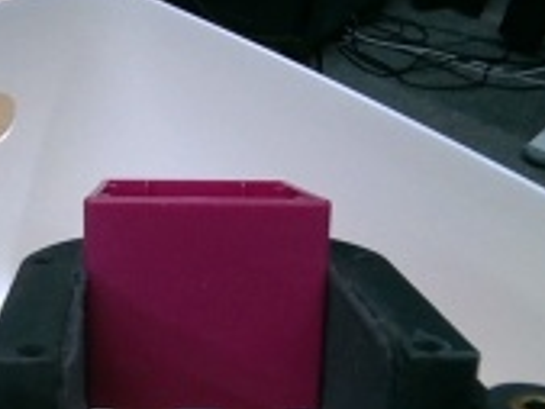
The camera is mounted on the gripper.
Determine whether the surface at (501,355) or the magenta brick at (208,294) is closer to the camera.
That would be the magenta brick at (208,294).
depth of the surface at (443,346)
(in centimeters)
7.7 cm, roughly.
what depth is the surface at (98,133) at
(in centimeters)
The depth is 31.0 cm.
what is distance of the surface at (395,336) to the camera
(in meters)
Roughly 0.078 m from the viewpoint.
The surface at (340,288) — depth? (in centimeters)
9.0 cm, roughly.
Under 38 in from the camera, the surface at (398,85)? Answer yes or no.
no
